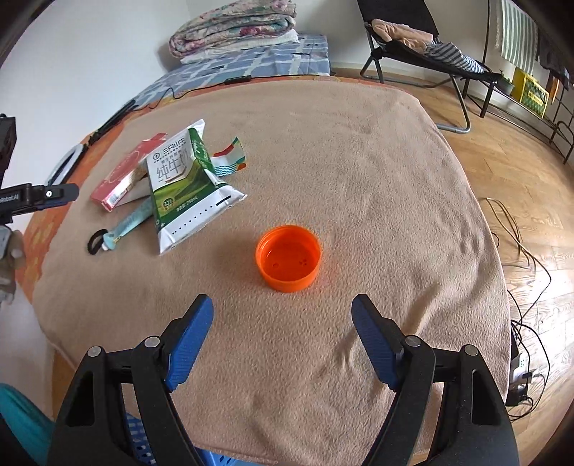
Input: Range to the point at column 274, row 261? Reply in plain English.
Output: Seen from the camera, the point at column 274, row 261 lies at a depth of 0.170 meters.
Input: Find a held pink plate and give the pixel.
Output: This photo doesn't show any held pink plate.
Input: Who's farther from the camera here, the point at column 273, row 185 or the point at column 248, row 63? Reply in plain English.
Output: Looking at the point at column 273, row 185 and the point at column 248, row 63, the one further back is the point at column 248, row 63.
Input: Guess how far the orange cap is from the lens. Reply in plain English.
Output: Seen from the camera, the orange cap lies at a depth of 0.170 meters.
